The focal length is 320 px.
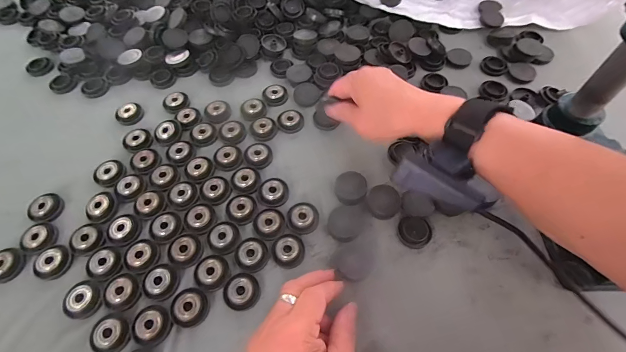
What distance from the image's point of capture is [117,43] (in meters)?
0.46

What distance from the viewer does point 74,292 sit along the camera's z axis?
29.0 centimetres

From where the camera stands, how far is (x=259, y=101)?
406mm

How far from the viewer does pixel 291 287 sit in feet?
0.86

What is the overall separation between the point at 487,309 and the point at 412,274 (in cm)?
6.8

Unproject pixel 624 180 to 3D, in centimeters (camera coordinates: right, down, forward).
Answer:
(19.1, 0.2, 19.8)

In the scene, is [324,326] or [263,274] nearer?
[324,326]

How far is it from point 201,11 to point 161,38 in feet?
0.23

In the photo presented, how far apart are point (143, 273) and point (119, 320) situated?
0.137 feet

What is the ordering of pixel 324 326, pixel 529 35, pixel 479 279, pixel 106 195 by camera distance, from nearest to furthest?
1. pixel 324 326
2. pixel 479 279
3. pixel 106 195
4. pixel 529 35

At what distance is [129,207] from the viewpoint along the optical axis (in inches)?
13.28

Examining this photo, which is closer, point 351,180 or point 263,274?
point 263,274

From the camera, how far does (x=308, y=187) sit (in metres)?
0.35

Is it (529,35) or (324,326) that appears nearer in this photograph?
(324,326)

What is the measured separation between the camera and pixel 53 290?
296 millimetres

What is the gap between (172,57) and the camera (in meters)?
0.44

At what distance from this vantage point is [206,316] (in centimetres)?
28.4

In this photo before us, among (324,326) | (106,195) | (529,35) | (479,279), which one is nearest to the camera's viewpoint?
(324,326)

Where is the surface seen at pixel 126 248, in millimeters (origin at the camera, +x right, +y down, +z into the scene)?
(-180, 69, 312)

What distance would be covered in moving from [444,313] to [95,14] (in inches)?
24.00

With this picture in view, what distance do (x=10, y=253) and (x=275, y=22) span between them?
412 millimetres

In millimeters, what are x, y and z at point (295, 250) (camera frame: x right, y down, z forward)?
(-16, 70, 307)

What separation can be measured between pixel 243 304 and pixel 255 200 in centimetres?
10.3
